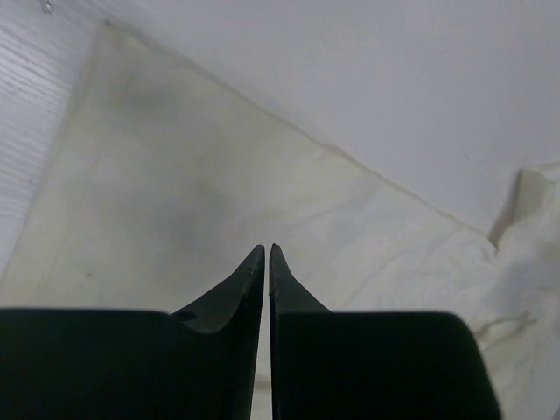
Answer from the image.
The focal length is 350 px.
the point at (446, 74) camera distance:
0.270 m
the point at (275, 68) vs the point at (45, 225) nearer:
the point at (45, 225)
the point at (336, 17) camera depth:
0.214 m
the point at (8, 162) observed depth:
0.161 m
the point at (506, 358)-the point at (465, 240) closer to camera:
the point at (465, 240)
